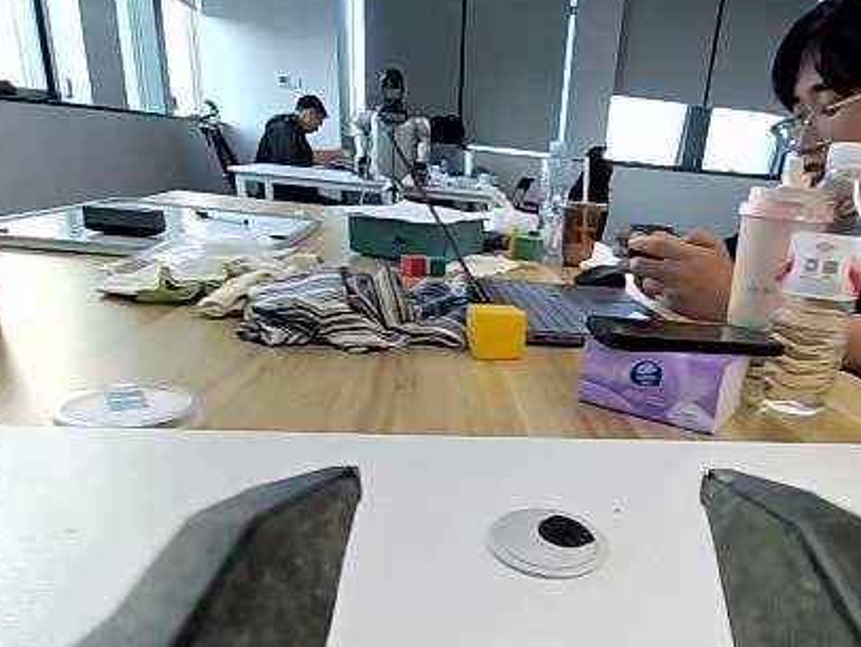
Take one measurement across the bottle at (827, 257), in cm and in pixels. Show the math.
True size ≈ 22.4 cm
Opposite edges: (792, 411), (854, 143)
Size in pixels = sqrt((854 - 792)^2 + (411 - 143)^2) = 275 px
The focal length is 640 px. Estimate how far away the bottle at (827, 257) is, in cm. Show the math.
Distance = focal length * true size / size in pixels = 640 * 22.4 / 275 = 52.1 cm
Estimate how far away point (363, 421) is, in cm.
47.1
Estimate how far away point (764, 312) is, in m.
0.608
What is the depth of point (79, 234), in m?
0.962
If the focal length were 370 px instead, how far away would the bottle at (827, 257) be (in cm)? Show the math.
Distance = focal length * true size / size in pixels = 370 * 22.4 / 275 = 30.1 cm
